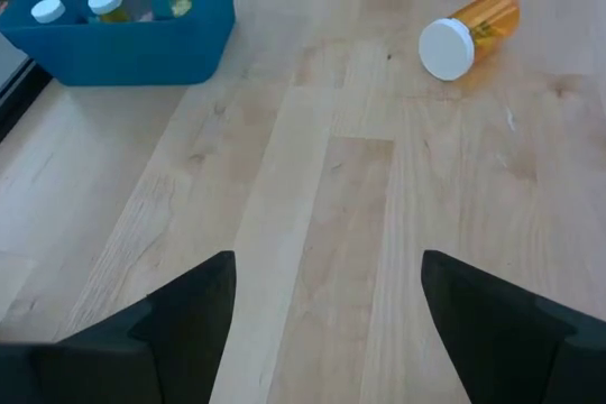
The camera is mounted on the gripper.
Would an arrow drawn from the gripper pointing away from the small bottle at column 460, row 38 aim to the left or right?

left

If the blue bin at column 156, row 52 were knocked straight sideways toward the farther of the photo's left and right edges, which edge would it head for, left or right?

right

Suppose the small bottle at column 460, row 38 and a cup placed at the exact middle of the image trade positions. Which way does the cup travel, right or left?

right

